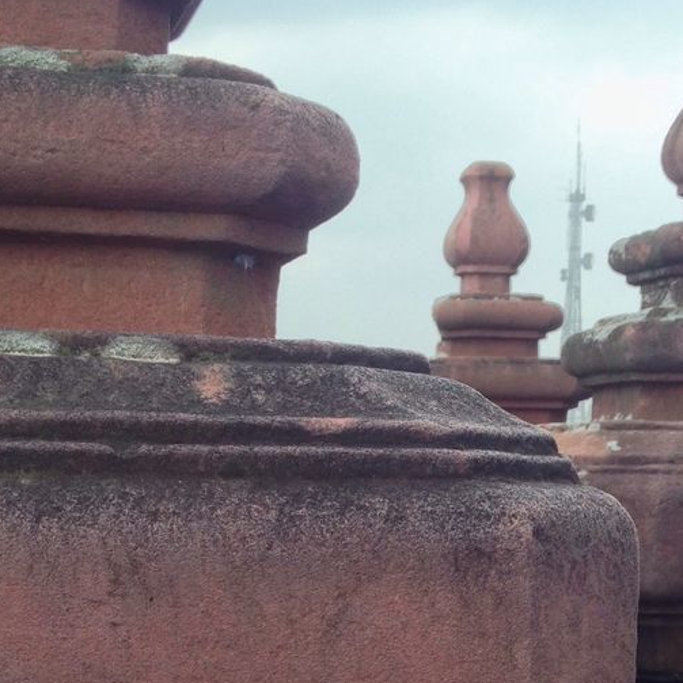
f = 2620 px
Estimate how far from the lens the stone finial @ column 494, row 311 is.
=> Roughly 454 cm.
